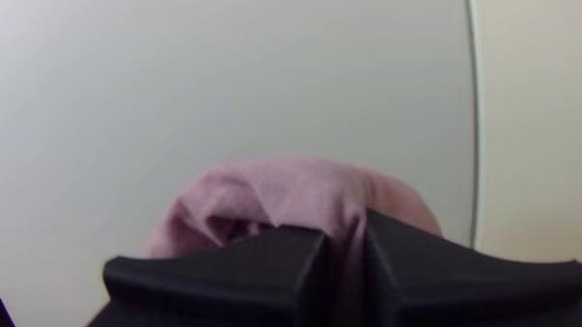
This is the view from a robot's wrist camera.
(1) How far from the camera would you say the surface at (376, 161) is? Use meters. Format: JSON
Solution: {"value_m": 0.465}
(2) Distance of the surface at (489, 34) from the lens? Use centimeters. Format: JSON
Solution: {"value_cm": 39.8}
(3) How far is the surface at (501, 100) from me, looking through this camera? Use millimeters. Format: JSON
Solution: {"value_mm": 411}
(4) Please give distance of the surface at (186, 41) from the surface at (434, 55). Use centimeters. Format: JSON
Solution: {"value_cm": 35.5}
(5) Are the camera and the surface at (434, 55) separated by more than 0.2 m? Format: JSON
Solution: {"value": true}
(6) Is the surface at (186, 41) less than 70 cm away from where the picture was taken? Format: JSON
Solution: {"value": true}
